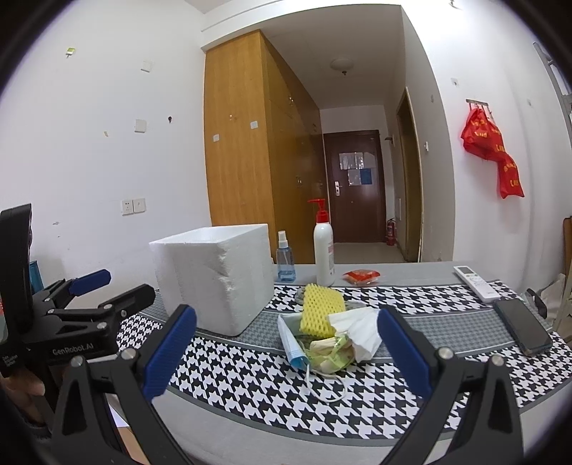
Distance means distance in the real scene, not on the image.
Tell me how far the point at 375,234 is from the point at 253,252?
378.3 centimetres

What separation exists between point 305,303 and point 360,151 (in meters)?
3.855

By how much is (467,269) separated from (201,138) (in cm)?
193.8

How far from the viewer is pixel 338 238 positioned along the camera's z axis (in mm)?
4014

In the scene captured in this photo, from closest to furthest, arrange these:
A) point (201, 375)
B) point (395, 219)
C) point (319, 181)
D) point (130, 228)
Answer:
point (201, 375), point (130, 228), point (319, 181), point (395, 219)

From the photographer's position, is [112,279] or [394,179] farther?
[394,179]

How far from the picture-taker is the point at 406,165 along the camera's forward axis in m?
2.377

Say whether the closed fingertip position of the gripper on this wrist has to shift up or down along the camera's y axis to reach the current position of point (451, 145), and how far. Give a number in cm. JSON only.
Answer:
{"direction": "up", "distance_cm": 64.8}

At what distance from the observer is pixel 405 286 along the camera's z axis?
0.437m

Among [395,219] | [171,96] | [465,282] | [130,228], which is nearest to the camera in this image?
[465,282]

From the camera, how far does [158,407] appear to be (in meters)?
0.175

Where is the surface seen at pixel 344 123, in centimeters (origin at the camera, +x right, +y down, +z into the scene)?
(107.3, -219.8, 349.0)

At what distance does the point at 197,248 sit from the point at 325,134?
13.108ft

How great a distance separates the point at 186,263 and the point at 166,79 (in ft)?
5.553

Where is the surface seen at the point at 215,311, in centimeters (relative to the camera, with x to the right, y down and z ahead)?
(-11.4, 10.9, 32.9)

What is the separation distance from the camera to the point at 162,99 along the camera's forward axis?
3.769 ft

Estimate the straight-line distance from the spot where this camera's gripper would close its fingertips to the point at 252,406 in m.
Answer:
0.164

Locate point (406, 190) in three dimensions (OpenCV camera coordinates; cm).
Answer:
(156.1, -68.4, 248.1)

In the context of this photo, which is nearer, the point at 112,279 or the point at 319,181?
the point at 112,279

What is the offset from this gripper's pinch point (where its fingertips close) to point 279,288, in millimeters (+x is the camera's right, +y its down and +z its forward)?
(-17, 72, 392)

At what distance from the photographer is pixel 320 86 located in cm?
259.7

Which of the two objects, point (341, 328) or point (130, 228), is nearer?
point (341, 328)

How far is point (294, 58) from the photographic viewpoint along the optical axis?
1.855 metres

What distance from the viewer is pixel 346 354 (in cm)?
24.6

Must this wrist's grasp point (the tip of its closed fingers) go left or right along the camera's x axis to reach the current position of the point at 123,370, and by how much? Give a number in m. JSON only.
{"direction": "left", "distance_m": 0.059}

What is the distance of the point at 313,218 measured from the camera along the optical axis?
2.803m

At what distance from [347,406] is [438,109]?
1690mm
